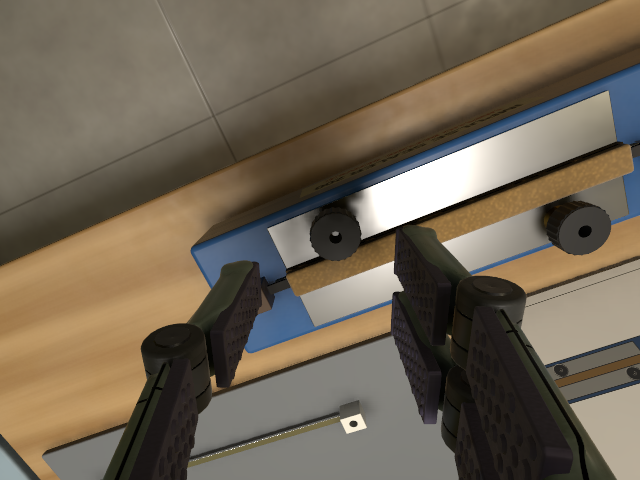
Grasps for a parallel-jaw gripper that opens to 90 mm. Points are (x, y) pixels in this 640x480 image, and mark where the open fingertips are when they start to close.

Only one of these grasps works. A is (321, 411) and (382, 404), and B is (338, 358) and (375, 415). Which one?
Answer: A

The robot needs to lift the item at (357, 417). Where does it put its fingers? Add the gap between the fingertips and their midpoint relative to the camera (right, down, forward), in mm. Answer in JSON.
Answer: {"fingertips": [[330, 419], [375, 405]], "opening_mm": 41, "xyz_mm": [28, 147, 324]}

